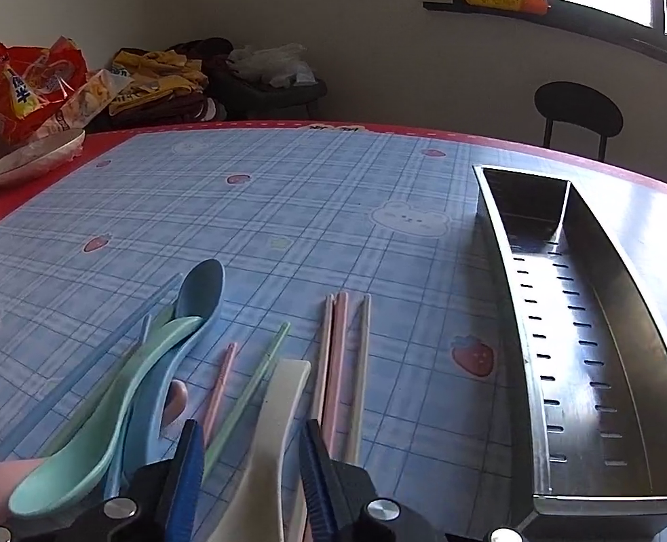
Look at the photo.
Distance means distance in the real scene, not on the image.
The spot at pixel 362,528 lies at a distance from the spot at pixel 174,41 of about 140.5 cm.
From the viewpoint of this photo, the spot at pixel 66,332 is 23.9 cm away.
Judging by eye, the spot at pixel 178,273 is 28.8 cm from the camera.
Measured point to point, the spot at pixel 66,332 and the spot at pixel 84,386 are 6.0 cm apart.
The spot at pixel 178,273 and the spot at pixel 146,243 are 6.6 cm apart.
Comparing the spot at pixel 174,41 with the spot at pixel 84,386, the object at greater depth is the spot at pixel 174,41.
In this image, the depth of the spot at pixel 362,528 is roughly 7.2 cm.
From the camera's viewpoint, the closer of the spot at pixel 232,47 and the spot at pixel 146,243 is the spot at pixel 146,243.
